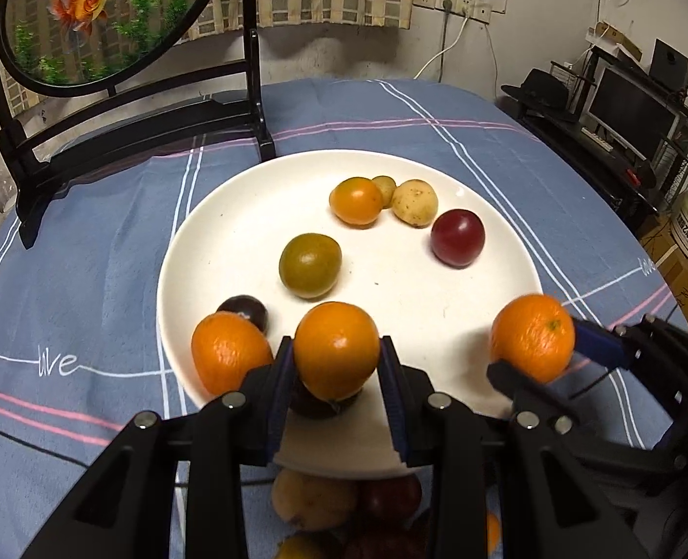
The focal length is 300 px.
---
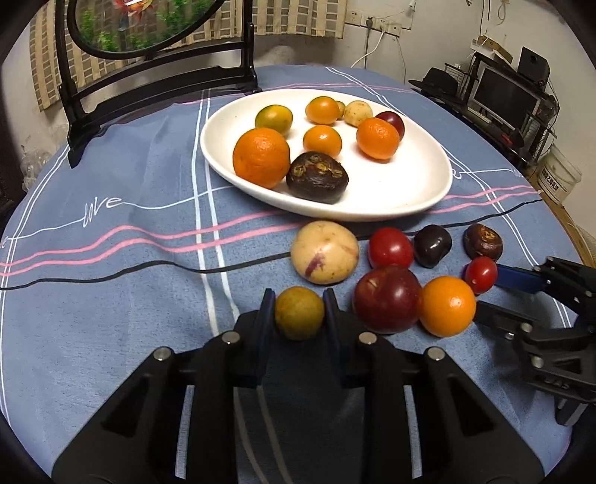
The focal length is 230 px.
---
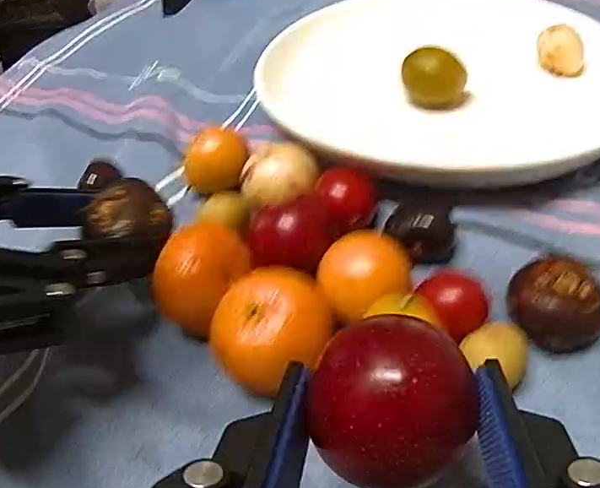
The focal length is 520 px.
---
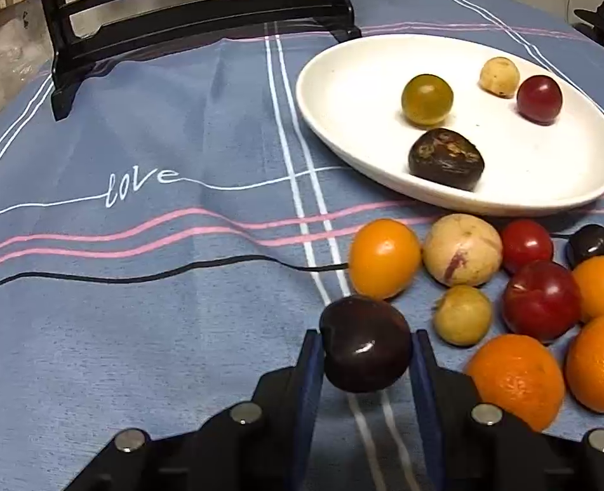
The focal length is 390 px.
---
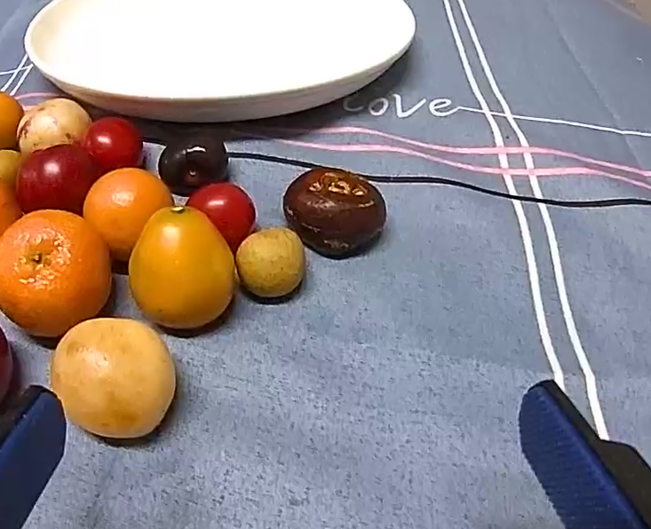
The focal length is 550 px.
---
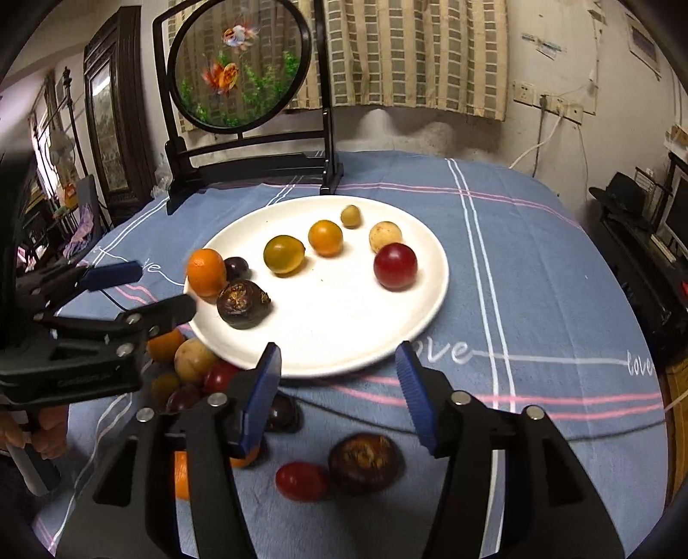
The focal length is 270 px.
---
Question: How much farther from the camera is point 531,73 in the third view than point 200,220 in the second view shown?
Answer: 16.3cm.

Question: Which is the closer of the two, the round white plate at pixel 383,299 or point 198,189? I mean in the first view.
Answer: The round white plate at pixel 383,299.

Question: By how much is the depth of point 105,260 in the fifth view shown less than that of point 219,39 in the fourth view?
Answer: 24.8cm.

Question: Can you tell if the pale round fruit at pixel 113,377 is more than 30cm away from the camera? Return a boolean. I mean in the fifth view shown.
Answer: False

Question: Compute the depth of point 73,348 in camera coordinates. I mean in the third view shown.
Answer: Around 22.7cm.

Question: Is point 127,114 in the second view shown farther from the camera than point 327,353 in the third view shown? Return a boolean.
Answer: True

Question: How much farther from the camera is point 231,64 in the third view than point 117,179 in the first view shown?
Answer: 13.7cm.

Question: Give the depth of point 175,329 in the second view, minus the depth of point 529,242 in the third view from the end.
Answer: -6.3cm.

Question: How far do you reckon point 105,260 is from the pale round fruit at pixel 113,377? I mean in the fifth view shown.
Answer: Around 5.3cm.

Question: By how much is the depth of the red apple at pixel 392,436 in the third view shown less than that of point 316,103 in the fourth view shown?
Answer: 17.5cm.

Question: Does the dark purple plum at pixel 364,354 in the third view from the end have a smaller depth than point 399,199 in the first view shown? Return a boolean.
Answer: True

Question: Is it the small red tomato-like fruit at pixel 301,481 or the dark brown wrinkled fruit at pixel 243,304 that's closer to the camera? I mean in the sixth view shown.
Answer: The small red tomato-like fruit.

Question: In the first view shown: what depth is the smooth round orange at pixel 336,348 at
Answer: Around 10.2cm.

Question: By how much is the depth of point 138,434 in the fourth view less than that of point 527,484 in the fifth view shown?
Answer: 8.4cm.

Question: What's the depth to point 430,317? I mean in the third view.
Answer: Around 17.1cm.

